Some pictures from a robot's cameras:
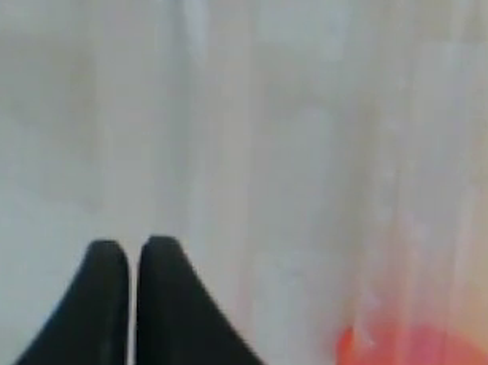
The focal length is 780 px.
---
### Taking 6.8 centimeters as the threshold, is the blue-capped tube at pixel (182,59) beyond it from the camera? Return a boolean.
true

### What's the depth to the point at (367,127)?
16.9 centimeters

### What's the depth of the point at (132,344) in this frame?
10.6 centimeters

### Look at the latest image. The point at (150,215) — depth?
17.0 centimeters

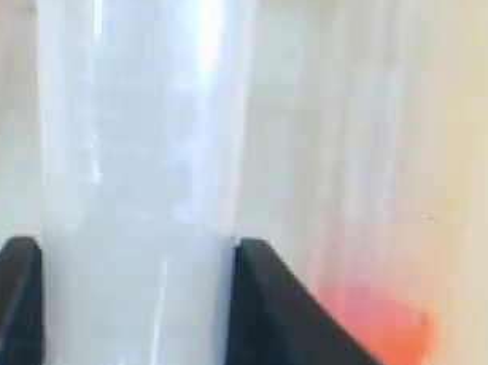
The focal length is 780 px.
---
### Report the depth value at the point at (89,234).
9.7 centimeters

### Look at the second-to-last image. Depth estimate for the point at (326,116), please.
16.7 centimeters

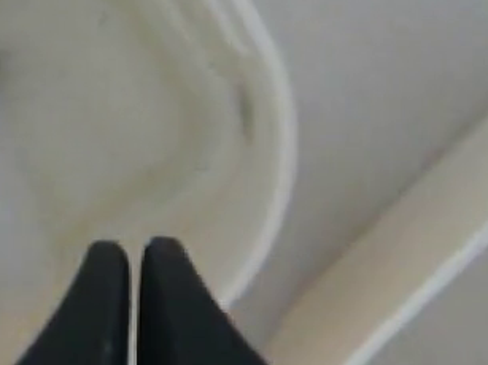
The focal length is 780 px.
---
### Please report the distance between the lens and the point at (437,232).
33.1 centimeters

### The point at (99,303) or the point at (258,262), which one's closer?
the point at (99,303)

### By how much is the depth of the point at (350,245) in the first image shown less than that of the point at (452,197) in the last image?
15.0 centimeters

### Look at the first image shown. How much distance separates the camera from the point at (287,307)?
18.2 centimeters

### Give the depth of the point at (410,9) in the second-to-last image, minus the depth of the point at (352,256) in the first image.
4.5 centimeters

